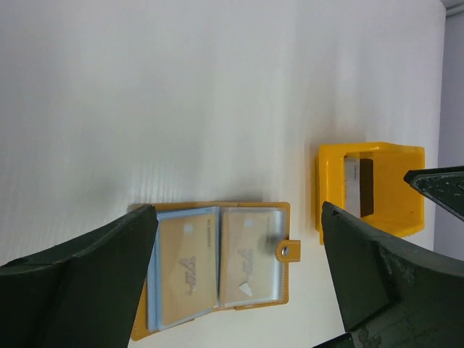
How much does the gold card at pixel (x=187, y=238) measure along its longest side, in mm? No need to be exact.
Approx. 87 millimeters

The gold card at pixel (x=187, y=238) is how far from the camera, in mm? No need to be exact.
Approx. 238 millimeters

